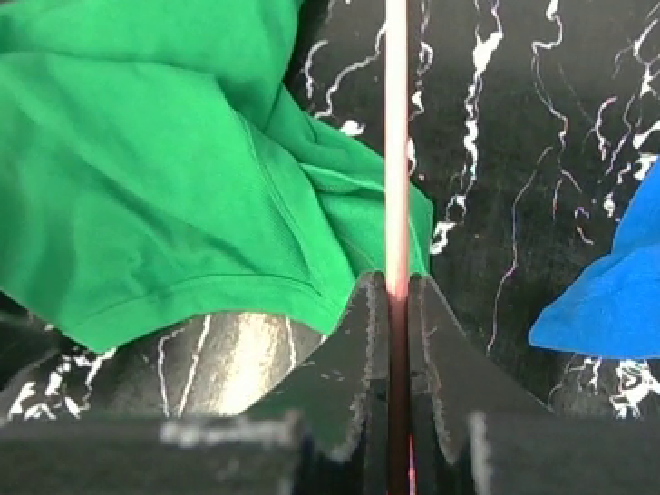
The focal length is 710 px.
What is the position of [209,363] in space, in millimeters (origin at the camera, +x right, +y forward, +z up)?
(-72, 450, -70)

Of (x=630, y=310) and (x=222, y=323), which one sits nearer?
(x=630, y=310)

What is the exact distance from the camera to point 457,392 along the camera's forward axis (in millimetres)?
85

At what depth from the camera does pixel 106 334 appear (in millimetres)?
449

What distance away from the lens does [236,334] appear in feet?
1.472

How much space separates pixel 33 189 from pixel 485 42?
0.964ft

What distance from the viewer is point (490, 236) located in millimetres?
420

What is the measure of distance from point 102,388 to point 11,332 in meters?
0.079

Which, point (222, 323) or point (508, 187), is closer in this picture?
point (508, 187)

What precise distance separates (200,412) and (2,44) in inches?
10.40

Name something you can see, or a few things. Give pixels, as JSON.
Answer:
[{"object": "hanger wire", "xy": [396, 29]}]

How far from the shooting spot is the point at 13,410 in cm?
47.6

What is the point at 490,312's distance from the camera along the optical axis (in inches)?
16.27

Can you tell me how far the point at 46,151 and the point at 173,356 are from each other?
146 millimetres

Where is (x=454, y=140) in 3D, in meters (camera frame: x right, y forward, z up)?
(0.078, 0.434, 0.067)

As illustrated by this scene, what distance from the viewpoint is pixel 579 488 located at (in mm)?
31

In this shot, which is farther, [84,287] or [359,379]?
[84,287]

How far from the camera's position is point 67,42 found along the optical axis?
469 millimetres
